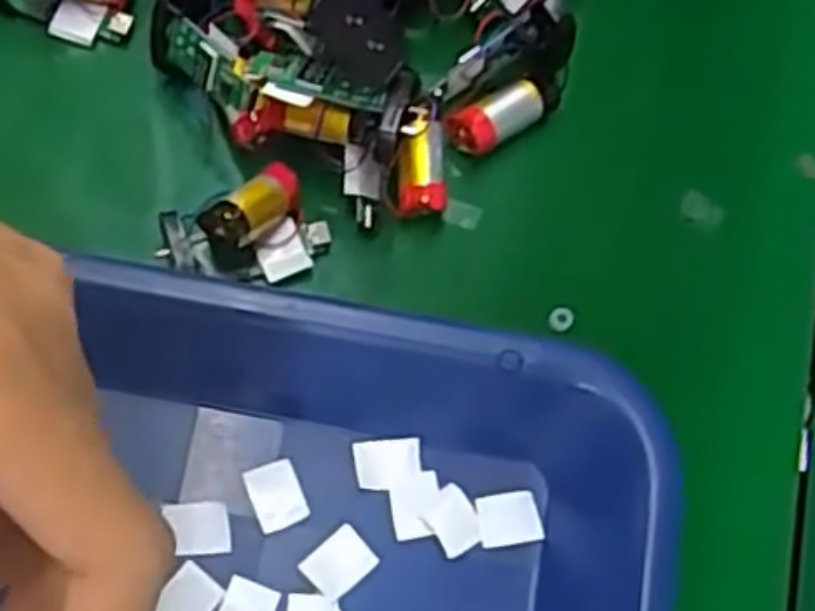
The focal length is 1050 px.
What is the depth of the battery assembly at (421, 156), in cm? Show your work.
Endpoints: (414, 108), (419, 218)
Actual size ~ 3.5 cm
Size in pixels = sqrt((419 - 414)**2 + (218 - 108)**2) = 110 px
Distance from the camera = focal length * actual size / size in pixels = 1050 * 3.5 / 110 = 33.4 cm
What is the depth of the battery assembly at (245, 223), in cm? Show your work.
Endpoints: (159, 228), (329, 229)
Actual size ~ 5.3 cm
Size in pixels = sqrt((329 - 159)**2 + (229 - 228)**2) = 170 px
Distance from the camera = focal length * actual size / size in pixels = 1050 * 5.3 / 170 = 32.7 cm
